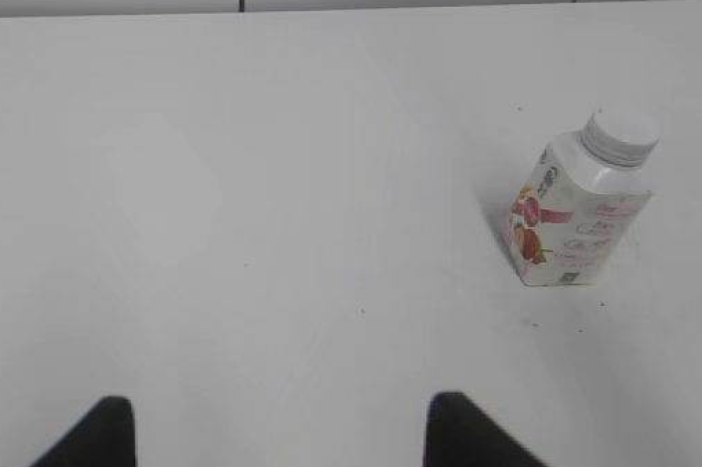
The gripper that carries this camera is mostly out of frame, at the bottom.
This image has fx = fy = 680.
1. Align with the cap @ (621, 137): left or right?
For alignment with the cap @ (621, 137), the direction of travel is right.
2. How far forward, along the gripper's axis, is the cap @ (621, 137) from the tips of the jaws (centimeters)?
The approach-axis offset between the TCP and the cap @ (621, 137) is 26.8 cm.
